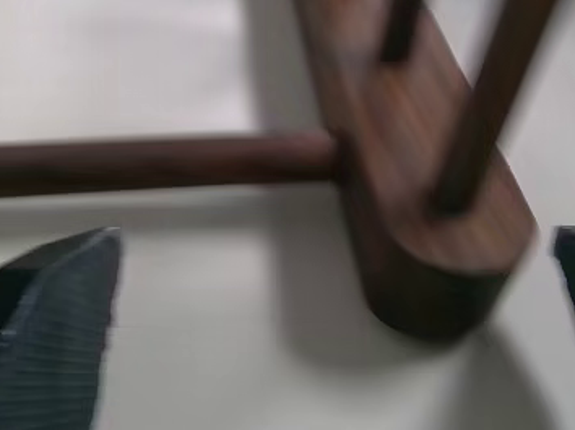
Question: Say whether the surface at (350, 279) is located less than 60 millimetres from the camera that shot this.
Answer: No.

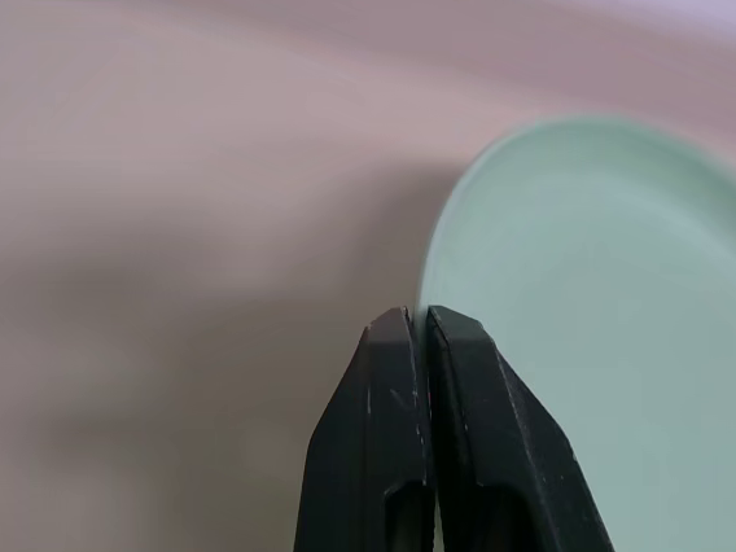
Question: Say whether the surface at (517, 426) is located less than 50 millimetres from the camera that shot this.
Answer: No.

